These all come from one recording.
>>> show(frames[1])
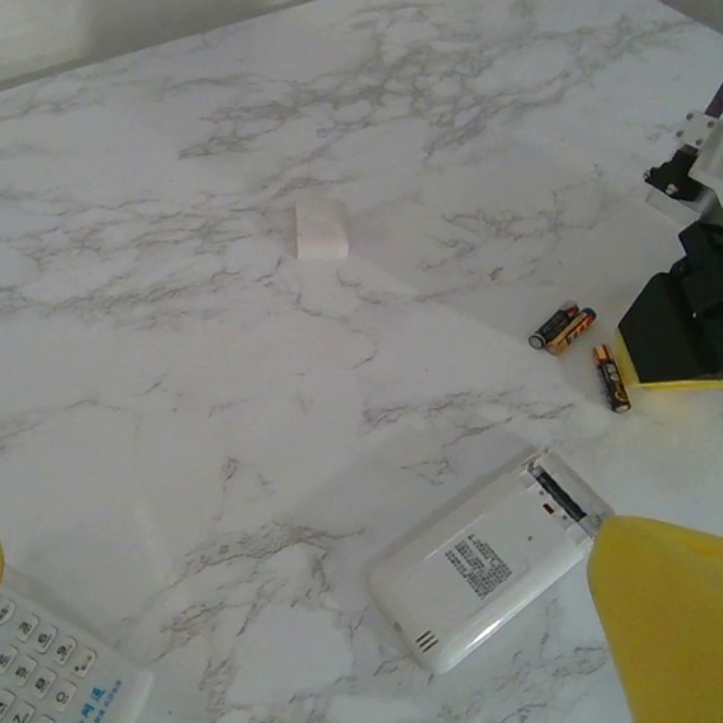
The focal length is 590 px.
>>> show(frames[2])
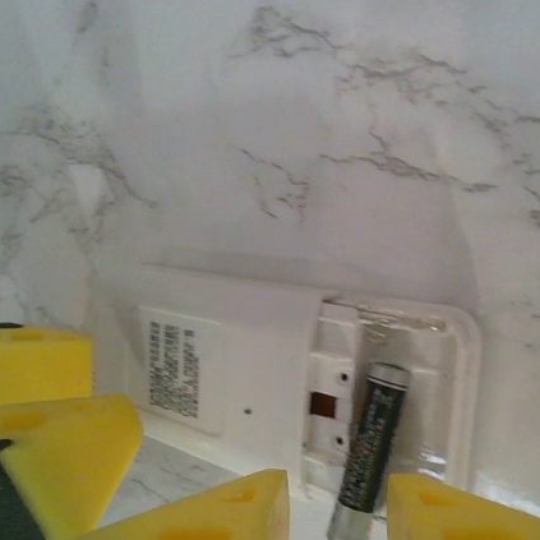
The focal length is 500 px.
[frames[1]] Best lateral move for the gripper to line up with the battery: right.
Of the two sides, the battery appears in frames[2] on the right.
